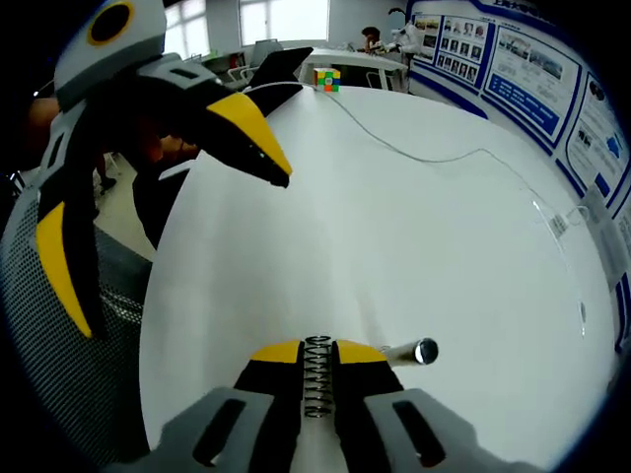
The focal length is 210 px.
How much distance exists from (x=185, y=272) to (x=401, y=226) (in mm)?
189

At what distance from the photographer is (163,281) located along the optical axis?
138 mm

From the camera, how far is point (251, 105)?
0.218ft

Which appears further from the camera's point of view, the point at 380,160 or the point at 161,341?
the point at 380,160

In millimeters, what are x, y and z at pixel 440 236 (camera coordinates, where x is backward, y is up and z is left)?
(-170, 7, -113)

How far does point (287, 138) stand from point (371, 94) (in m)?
0.333

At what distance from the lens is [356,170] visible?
0.710ft

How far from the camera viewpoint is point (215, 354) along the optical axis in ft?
0.367

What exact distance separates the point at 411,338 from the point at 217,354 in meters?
0.132

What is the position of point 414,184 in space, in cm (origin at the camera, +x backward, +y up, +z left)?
(-20.9, 6.6, -10.6)

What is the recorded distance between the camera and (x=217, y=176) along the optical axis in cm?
20.9

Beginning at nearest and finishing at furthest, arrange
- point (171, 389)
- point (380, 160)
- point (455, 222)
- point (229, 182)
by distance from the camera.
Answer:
point (171, 389) → point (455, 222) → point (229, 182) → point (380, 160)

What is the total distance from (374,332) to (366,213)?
103mm

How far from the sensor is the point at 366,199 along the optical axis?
0.629 ft

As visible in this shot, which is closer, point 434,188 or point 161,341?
point 161,341

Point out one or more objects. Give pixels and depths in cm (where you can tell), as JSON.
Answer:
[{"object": "small wire spring", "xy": [315, 374]}, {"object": "short metal pin", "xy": [409, 351], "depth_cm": 7.1}]

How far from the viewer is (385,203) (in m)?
0.190

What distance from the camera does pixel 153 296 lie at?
130 mm
